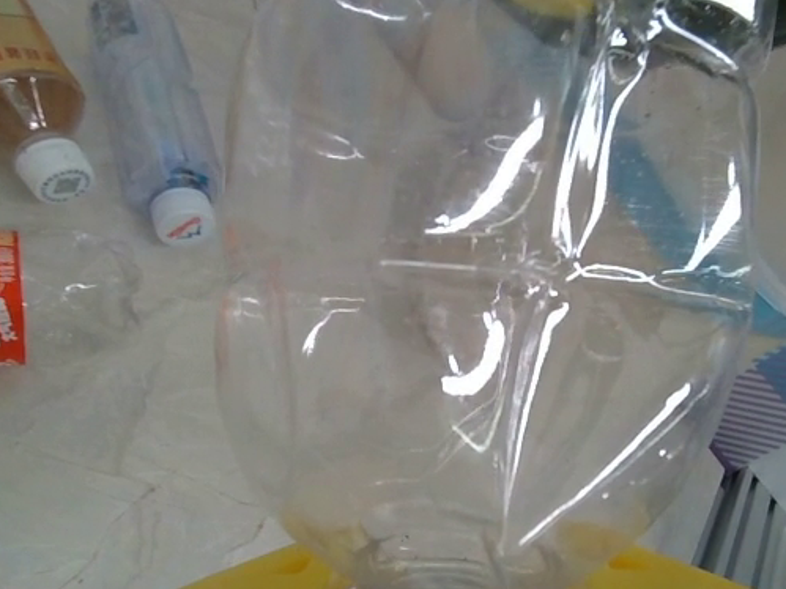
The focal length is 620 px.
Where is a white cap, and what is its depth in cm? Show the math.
Position in the image: (54, 167)
Edges: (25, 183), (84, 154)
Size in pixels = √((84 - 25)² + (183 - 154)²) = 66 px
Physical size ≈ 3.0 cm
Depth = focal length × physical size / size in pixels = 620 × 3.0 / 66 = 28.2 cm
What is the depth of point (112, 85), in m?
0.36
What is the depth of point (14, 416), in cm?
26.4
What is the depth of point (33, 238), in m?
0.31
